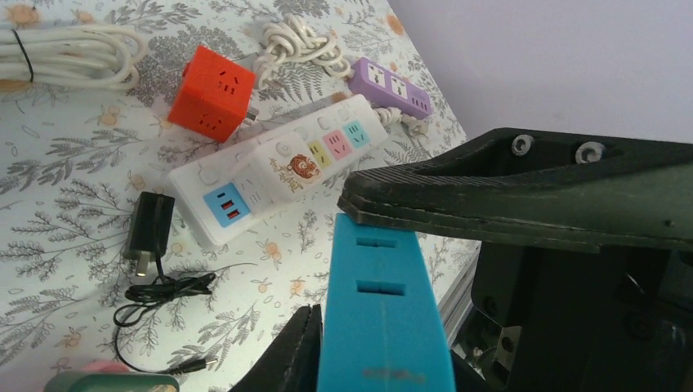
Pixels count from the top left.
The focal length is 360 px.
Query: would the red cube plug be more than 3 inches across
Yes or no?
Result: no
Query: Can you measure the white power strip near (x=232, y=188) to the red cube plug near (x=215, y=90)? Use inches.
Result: 3.6 inches
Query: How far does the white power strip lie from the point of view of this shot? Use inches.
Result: 13.1 inches
